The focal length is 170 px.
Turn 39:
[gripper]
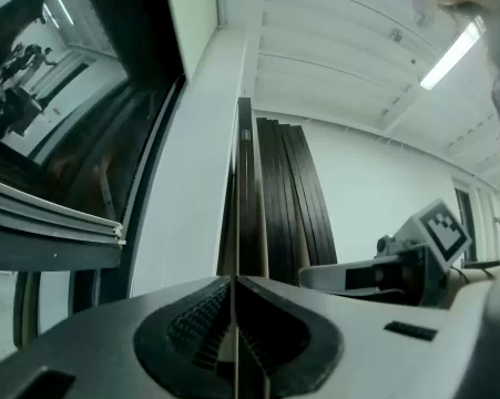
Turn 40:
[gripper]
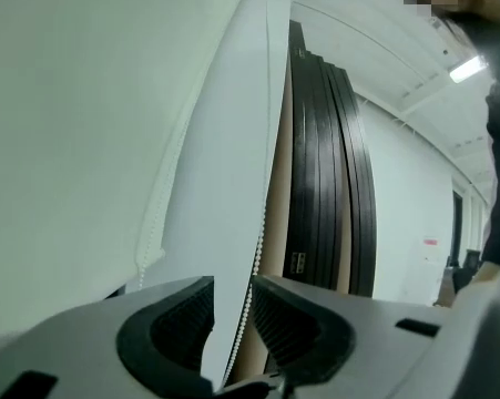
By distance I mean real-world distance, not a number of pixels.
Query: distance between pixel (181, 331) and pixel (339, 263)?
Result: I'd say 62.4 centimeters.
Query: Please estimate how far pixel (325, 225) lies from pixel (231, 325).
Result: ~42.0 centimeters
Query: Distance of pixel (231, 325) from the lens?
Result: Roughly 30.5 centimeters from the viewpoint.
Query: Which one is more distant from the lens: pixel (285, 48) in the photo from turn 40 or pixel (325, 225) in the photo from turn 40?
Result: Pixel (325, 225) in the photo from turn 40 is further.
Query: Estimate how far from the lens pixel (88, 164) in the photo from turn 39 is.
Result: About 28.7 centimeters.
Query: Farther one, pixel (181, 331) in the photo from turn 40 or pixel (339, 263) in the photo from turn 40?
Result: Probably pixel (339, 263) in the photo from turn 40.
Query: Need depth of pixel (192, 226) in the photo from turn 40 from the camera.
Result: Estimated at 30.3 centimeters.
